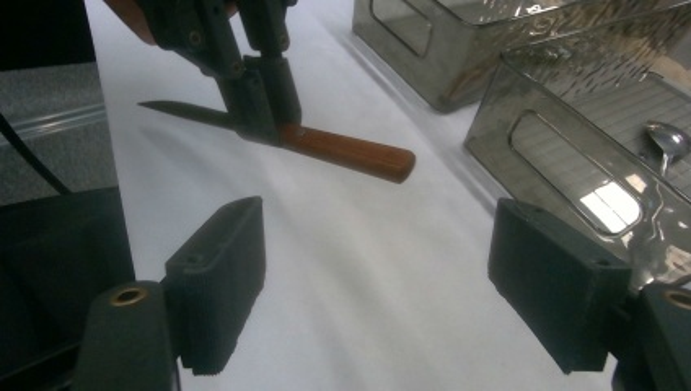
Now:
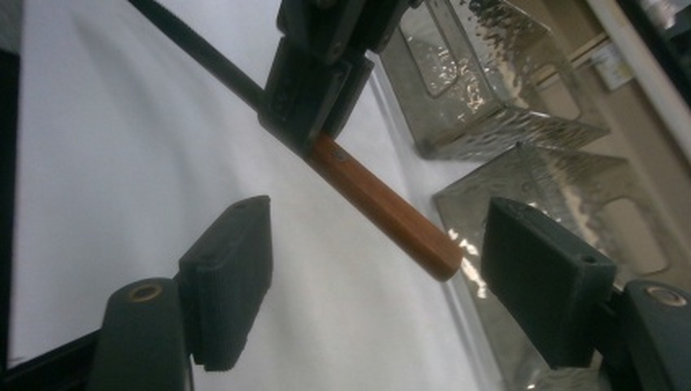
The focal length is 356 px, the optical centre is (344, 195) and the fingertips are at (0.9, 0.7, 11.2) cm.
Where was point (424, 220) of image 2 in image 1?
[374, 145]
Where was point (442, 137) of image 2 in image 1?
[450, 87]
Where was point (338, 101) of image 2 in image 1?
[272, 97]
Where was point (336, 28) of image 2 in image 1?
[222, 55]
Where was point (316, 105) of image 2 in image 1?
[253, 106]
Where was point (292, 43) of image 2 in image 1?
[218, 78]
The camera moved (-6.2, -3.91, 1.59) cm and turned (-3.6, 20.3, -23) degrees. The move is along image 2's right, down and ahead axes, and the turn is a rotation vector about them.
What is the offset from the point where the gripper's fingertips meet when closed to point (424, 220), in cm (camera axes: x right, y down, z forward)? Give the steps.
Match in image 1: (374, 145)
Lens distortion: small
Corrected for the turn = (374, 145) rotated by (3.6, -20.3, 23) degrees = (271, 111)
Disparity in x = 271 - 424 = -153 px
Pixels from centre = 271 - 344 = -73 px
Depth = (focal length * move right - pixels from centre * move ahead) / disparity = (356 * (-6.2) - (-73) * 1.59) / (-153) = (-2207.2 - (-116.07)) / (-153) = -2091.13 / (-153) = 13.7 cm
Right of the camera = (x - centre x) * depth / focal length = (424 - 344) * 13.7 / 356 = 3.1 cm
Down from the camera = (y - centre y) * depth / focal length = (220 - 195) * 13.7 / 356 = 1.0 cm
From the fingertips = (right, down, depth) - fingertips = (3.1, 1.0, 13.7) - (0.9, 0.7, 11.2) = (2.2, 0.3, 2.5) cm
Is that point where the fingertips would close? no
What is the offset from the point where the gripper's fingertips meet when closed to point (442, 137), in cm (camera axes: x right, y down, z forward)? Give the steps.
Match in image 1: (450, 87)
Lens distortion: small
Corrected for the turn = (450, 87) rotated by (3.6, -20.3, 23) degrees = (361, 94)
Disparity in x = 361 - 442 = -81 px
Pixels from centre = 361 - 344 = 17 px
Depth = (focal length * move right - pixels from centre * move ahead) / disparity = (356 * (-6.2) - 17 * 1.59) / (-81) = (-2207.2 - 27.03) / (-81) = -2234.23 / (-81) = 27.6 cm
Right of the camera = (x - centre x) * depth / focal length = (442 - 344) * 27.6 / 356 = 7.6 cm
Down from the camera = (y - centre y) * depth / focal length = (137 - 195) * 27.6 / 356 = -4.5 cm
From the fingertips = (right, down, depth) - fingertips = (7.6, -4.5, 27.6) - (0.9, 0.7, 11.2) = (6.7, -5.2, 16.4) cm
Is that point where the fingertips would close? no
